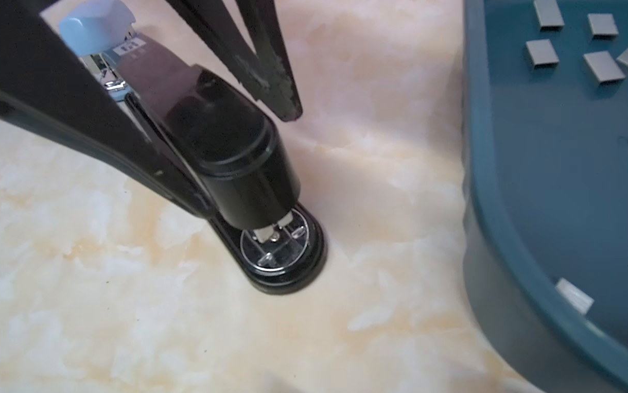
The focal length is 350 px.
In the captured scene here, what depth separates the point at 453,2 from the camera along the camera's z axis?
23.1 centimetres

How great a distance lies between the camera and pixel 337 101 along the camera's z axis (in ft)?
0.646

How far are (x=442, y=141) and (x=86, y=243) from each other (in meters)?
0.176

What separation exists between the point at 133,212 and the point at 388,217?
123mm

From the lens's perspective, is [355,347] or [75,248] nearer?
[355,347]

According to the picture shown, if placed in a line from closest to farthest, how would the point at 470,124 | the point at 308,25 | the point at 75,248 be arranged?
the point at 470,124
the point at 75,248
the point at 308,25

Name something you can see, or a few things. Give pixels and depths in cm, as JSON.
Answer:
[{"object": "dark-teal plastic tub", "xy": [472, 86], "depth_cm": 9.4}, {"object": "black plastic stapler", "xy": [227, 130], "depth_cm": 10.6}]

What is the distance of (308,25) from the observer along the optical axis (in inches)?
9.44

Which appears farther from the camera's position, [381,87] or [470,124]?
[381,87]

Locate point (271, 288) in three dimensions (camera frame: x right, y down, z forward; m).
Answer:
(-0.016, 0.035, 0.137)

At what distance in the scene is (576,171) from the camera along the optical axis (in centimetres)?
14.5

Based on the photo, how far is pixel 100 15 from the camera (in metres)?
0.204

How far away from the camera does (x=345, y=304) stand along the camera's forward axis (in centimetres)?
13.4

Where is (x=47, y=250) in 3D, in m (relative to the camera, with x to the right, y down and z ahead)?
(-0.123, 0.025, 0.172)

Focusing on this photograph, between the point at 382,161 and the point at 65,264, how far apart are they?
15.3 cm

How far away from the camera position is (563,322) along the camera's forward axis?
0.190 ft

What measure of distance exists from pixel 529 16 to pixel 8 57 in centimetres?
23.6

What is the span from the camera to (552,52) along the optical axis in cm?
18.0
